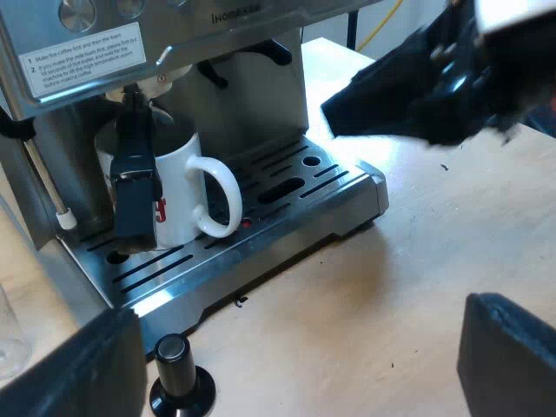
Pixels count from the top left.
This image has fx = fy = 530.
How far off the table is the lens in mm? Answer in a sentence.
The camera is at 376 mm.
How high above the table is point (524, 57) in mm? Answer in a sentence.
It's 283 mm up.
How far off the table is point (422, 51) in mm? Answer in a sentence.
It's 274 mm up.
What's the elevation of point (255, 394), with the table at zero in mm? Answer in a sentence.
Its height is 0 mm.
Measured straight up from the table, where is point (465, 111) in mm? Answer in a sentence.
It's 278 mm up.
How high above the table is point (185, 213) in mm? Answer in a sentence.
It's 90 mm up.
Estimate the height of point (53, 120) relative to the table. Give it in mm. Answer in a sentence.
Its height is 168 mm.
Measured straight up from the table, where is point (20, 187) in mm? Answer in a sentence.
Its height is 113 mm.
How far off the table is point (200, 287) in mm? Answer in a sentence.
Its height is 49 mm.
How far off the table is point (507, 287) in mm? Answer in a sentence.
Its height is 0 mm.
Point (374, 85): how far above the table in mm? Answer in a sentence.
Its height is 250 mm.
